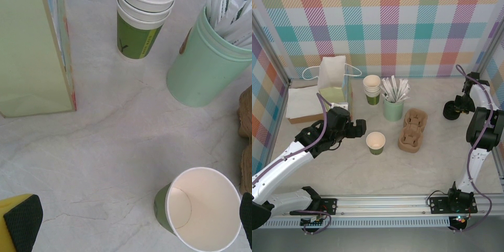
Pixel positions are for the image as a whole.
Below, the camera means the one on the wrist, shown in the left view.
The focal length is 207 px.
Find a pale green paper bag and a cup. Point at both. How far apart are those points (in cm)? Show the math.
Pale green paper bag: pixel (21, 57), depth ≈ 20.9 cm
Cup: pixel (210, 210), depth ≈ 27.7 cm
Difference in the image plane ≈ 28.5 cm
Depth difference = 27.7 - 20.9 = 6.8 cm
Distance = sqrt(difference in the image plane^2 + depth difference^2) = sqrt(28.5^2 + 6.8^2) = 29.3 cm
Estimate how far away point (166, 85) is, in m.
0.403
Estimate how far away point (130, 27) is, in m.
0.322
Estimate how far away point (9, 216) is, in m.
0.072
